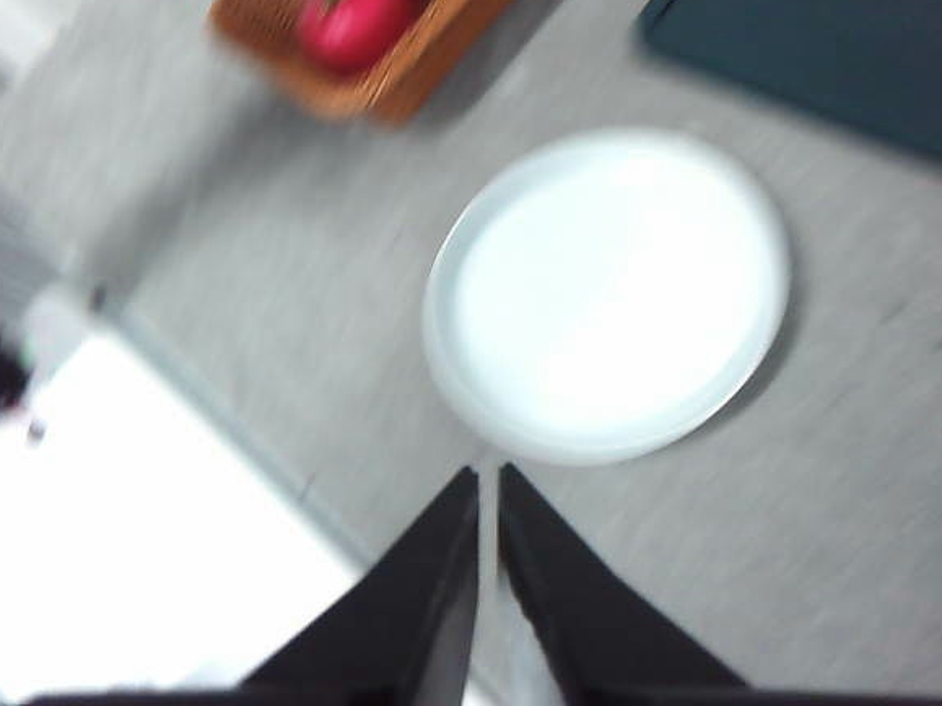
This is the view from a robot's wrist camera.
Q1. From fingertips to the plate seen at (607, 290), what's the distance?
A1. That's about 280 mm.

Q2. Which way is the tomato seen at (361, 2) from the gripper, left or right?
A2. Left, I think.

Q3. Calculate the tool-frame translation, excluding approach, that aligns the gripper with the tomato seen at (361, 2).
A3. It's 81 mm left and 88 mm up in the gripper's frame.

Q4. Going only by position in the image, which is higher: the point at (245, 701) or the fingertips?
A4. In the image, the fingertips appear higher than the point at (245, 701).

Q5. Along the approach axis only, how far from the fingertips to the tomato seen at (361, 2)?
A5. Around 423 mm to go.

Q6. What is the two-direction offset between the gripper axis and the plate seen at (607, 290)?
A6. The in-plane displacement from the gripper axis to the plate seen at (607, 290) amounts to 65 mm right and 58 mm down.

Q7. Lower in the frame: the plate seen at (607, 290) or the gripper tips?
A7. The gripper tips are lower in the frame.

